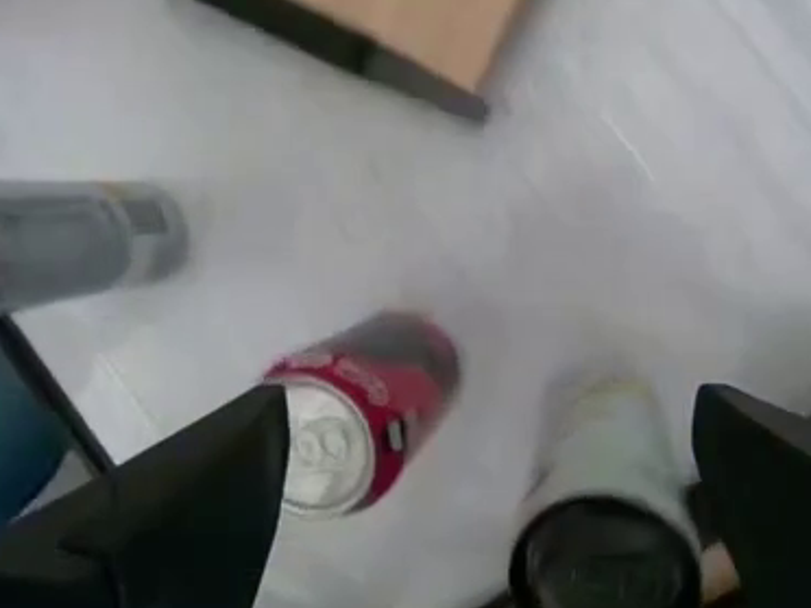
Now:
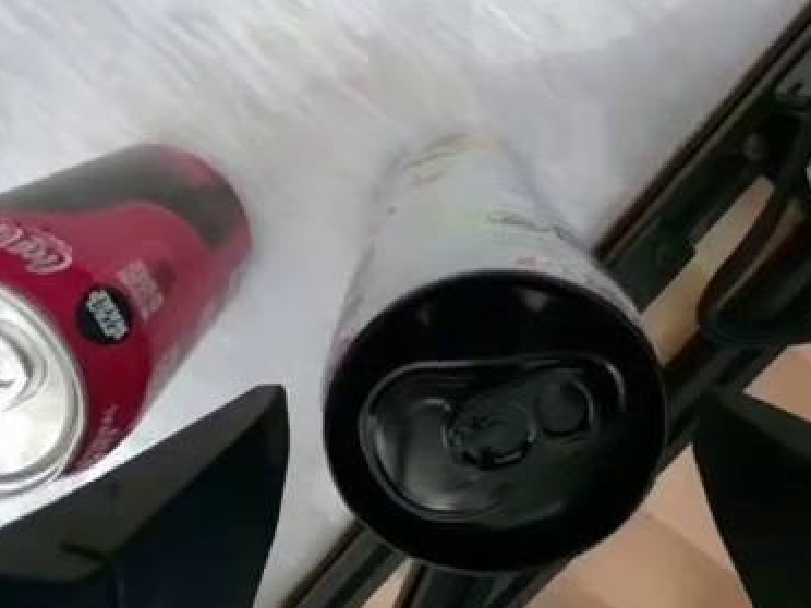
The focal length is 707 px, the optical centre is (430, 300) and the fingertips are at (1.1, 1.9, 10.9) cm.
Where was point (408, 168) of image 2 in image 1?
[586, 395]
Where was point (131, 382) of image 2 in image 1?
[392, 476]
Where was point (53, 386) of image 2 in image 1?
[357, 465]
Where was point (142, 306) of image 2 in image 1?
[410, 432]
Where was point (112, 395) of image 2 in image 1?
[383, 478]
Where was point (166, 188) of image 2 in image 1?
[427, 355]
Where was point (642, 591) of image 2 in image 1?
out of view
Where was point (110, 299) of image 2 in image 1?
[398, 427]
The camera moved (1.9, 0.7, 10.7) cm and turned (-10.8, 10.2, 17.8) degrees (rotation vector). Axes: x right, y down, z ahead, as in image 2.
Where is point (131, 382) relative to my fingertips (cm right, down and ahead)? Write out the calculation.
In image 1: (392, 476)
Lens distortion: small
With the camera's turn undone = (392, 476) rotated by (10.8, -10.2, -17.8) degrees = (303, 366)
Shift in x = 303 - 131 = 172 px
Pixels from centre = 303 - 430 = -127 px
Depth = (focal length × move right - pixels from centre × move ahead) / shift = (707 × 1.9 - (-127) × 10.7) / 172 = (1343.3 - (-1358.9)) / 172 = 2702.2 / 172 = 15.7 cm
Right of the camera = (x - centre x) × depth / focal length = (131 - 430) × 15.7 / 707 = -6.6 cm
Down from the camera = (y - centre y) × depth / focal length = (382 - 300) × 15.7 / 707 = 1.8 cm
Offset = (right, down, depth) - fingertips = (-6.6, 1.8, 15.7) - (1.1, 1.9, 10.9) = (-7.7, -0.1, 4.8) cm
Between the fingers? no
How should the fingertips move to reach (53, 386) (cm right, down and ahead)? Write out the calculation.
In image 1: (357, 465)
Lens distortion: small
With the camera's turn undone = (357, 465) rotated by (10.8, -10.2, -17.8) degrees = (266, 367)
Shift in x = 266 - 53 = 213 px
Pixels from centre = 266 - 430 = -164 px
Depth = (focal length × move right - pixels from centre × move ahead) / shift = (707 × 1.9 - (-164) × 10.7) / 213 = (1343.3 - (-1754.8)) / 213 = 3098.1 / 213 = 14.5 cm
Right of the camera = (x - centre x) × depth / focal length = (53 - 430) × 14.5 / 707 = -7.7 cm
Down from the camera = (y - centre y) × depth / focal length = (386 - 300) × 14.5 / 707 = 1.8 cm
Offset = (right, down, depth) - fingertips = (-7.7, 1.8, 14.5) - (1.1, 1.9, 10.9) = (-8.8, -0.1, 3.6) cm
Between the fingers? no
